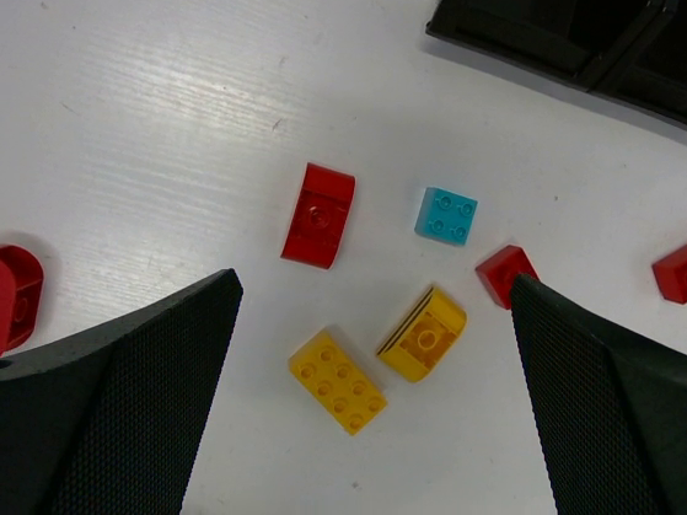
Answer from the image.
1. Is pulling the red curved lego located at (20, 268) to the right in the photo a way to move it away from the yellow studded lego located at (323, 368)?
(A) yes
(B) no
(B)
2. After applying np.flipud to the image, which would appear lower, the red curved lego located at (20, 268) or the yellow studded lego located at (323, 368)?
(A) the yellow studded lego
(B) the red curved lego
(B)
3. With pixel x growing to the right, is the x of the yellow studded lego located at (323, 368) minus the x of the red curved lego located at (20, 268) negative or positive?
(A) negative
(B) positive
(B)
